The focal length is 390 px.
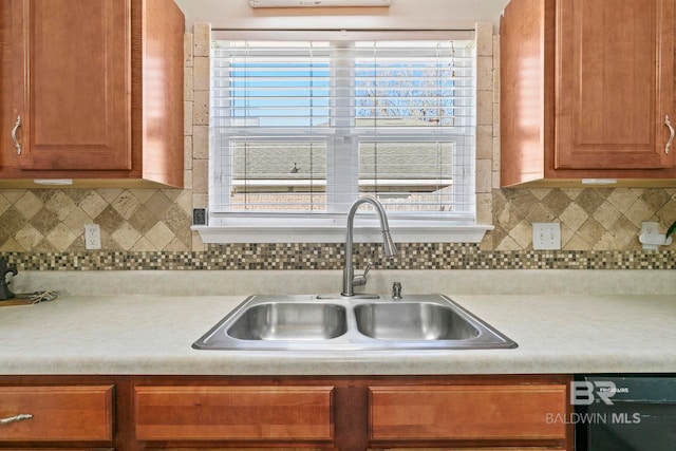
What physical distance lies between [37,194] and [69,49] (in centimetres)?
70

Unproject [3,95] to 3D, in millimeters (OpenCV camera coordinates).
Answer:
(-1105, -430, 1305)

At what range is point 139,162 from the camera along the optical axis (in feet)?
4.32

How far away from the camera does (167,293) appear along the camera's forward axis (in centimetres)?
165

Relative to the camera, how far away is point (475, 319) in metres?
1.28

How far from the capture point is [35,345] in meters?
1.03

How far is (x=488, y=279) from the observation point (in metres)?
1.66

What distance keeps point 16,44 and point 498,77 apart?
5.82 ft

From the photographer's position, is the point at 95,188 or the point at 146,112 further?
the point at 95,188

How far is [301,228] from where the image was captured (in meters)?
1.65

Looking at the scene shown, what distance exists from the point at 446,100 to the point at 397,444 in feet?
4.56

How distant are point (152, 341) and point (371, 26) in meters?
1.48

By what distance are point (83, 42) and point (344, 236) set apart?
3.74ft

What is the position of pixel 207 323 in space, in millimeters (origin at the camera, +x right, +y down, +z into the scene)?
(-410, 309, 1241)

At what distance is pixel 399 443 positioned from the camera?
0.97m

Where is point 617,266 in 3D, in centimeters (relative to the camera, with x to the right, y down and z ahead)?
(118, 17, 167)

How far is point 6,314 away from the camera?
1354 millimetres

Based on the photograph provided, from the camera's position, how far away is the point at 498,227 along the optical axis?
169 centimetres

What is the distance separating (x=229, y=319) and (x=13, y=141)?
0.92m

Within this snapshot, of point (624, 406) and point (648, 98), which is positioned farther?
point (648, 98)

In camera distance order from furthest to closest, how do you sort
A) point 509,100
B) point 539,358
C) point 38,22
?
point 509,100 → point 38,22 → point 539,358

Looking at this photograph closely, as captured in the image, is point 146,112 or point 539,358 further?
point 146,112

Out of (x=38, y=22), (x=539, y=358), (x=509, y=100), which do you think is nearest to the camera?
(x=539, y=358)
